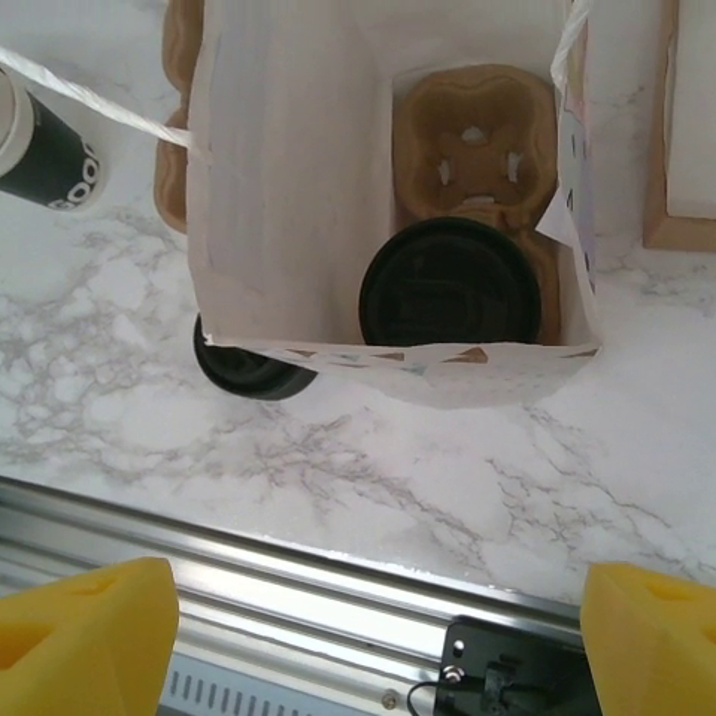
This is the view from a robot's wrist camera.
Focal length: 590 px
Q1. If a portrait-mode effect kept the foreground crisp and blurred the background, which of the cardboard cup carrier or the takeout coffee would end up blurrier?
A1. The cardboard cup carrier

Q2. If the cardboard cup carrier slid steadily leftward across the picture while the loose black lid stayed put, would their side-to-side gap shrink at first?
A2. Yes

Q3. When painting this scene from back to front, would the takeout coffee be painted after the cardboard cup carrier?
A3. Yes

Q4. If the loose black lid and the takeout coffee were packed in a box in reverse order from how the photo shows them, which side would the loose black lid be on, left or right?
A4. Right

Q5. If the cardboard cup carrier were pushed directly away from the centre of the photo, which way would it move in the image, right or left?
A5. Right

